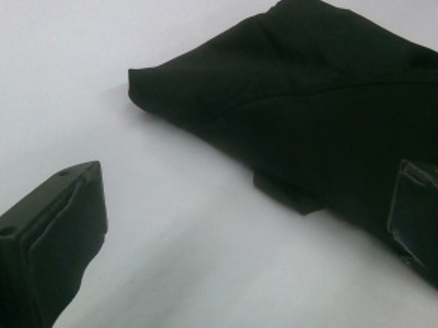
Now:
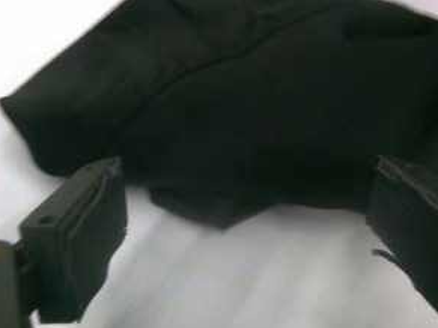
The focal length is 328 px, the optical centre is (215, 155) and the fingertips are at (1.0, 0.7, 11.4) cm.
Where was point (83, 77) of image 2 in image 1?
[189, 74]
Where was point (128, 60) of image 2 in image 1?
[225, 72]
